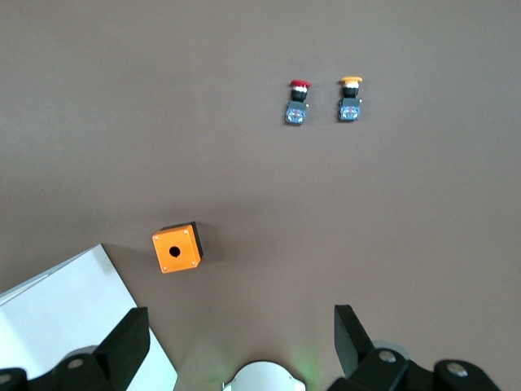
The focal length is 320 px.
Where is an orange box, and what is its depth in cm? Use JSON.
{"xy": [176, 243], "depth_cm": 60.1}
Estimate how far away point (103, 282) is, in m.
0.62
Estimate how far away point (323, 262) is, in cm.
66.5
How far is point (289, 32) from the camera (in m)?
0.59
